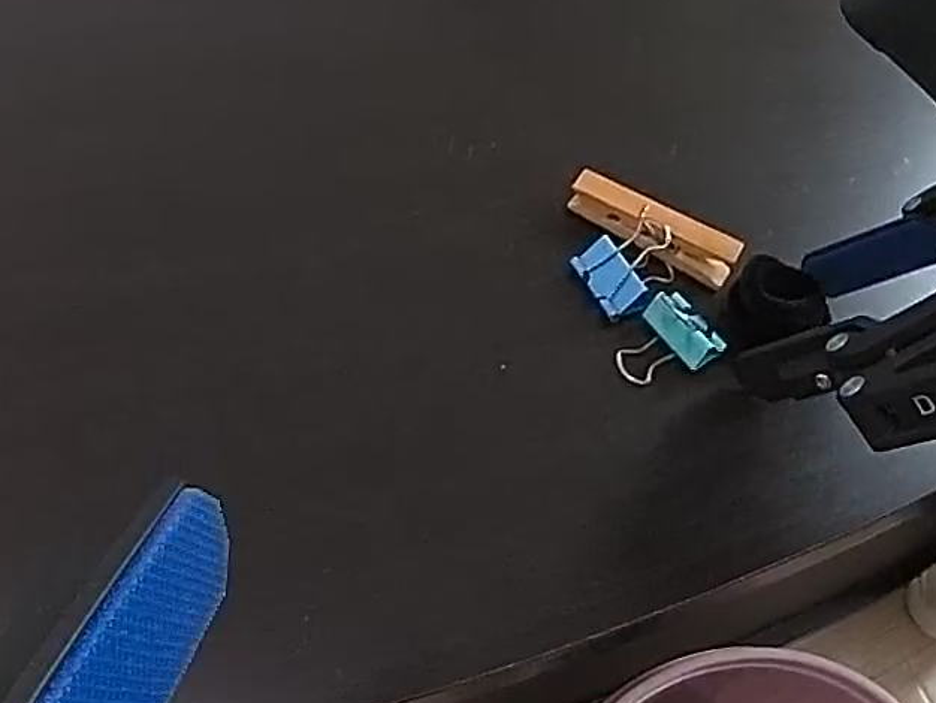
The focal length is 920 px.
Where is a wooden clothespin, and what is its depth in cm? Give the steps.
Pixel: (699, 249)
Opposite edges: (571, 191), (733, 268)
Size in the image = √((733 - 571)² + (268 - 191)²) = 179 px
Actual size ≈ 6.1 cm
Depth = focal length × actual size / size in the image = 920 × 6.1 / 179 = 31.4 cm
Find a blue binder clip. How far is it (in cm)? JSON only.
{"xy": [615, 283], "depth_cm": 29.6}
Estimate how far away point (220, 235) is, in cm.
28.0
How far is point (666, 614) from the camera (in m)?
0.239
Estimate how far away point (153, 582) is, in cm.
8.9
